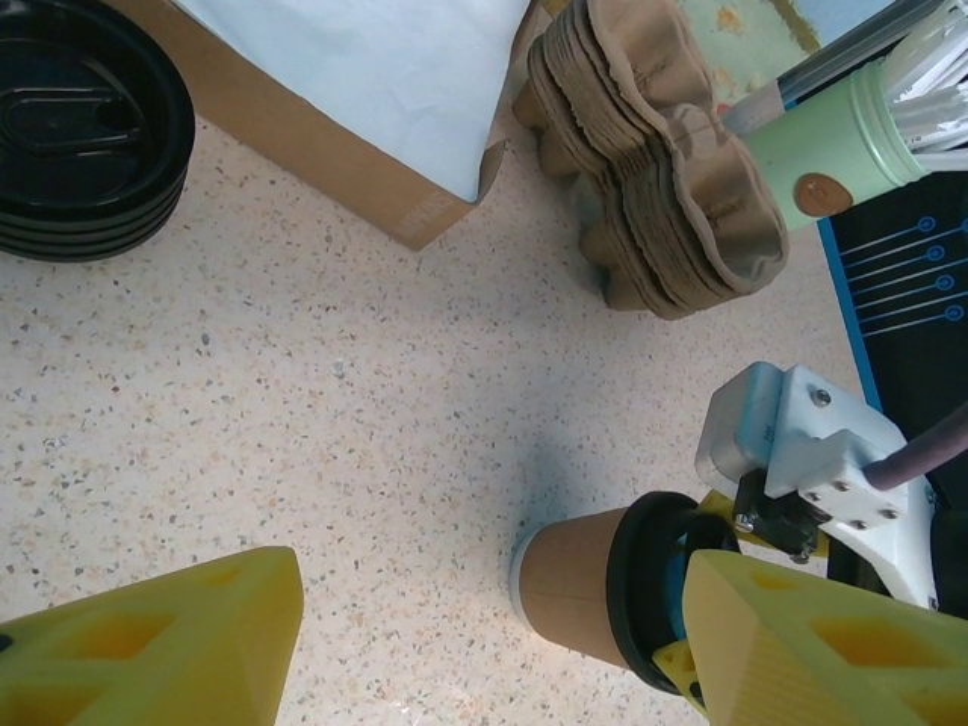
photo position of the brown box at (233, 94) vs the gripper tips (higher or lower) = higher
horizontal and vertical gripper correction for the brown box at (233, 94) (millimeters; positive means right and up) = (-119, 61)
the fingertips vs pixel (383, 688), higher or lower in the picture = higher
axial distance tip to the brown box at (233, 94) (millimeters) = 221
